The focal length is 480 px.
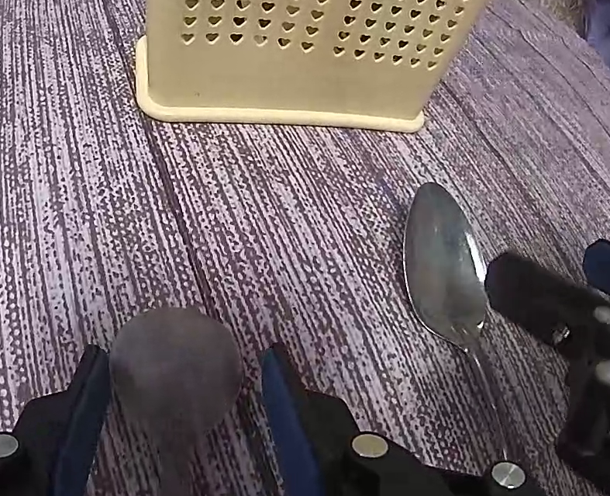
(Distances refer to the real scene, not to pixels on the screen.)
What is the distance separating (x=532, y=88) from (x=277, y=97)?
212mm

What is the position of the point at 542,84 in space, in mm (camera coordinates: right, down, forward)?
(182, -115, 307)

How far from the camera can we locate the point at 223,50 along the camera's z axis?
6.32 inches

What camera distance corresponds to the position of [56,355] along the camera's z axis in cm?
11.8

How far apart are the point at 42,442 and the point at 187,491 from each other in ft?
0.166

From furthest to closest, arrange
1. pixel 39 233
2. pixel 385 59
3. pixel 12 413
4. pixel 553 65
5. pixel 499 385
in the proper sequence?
1. pixel 553 65
2. pixel 385 59
3. pixel 499 385
4. pixel 39 233
5. pixel 12 413

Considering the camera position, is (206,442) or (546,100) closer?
(206,442)

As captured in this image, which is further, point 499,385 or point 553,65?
point 553,65

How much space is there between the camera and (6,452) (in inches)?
2.52

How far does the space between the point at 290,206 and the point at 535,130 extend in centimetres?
18.4

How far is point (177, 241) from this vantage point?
0.150 metres

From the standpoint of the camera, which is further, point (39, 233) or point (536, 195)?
point (536, 195)

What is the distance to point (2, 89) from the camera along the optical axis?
0.164m

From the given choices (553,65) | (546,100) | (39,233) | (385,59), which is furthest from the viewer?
(553,65)

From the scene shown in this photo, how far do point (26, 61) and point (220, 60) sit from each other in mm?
96

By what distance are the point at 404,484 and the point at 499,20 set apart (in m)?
0.400

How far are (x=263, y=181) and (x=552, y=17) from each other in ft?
1.476

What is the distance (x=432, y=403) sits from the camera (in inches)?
5.73

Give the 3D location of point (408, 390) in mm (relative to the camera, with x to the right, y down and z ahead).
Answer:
(35, 45, 146)

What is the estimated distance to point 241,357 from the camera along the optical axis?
13.3 cm

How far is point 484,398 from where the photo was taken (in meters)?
0.153

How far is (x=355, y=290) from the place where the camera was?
6.33 inches

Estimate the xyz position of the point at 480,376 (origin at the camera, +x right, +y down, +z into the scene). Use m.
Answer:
(0.064, 0.044, 0.157)
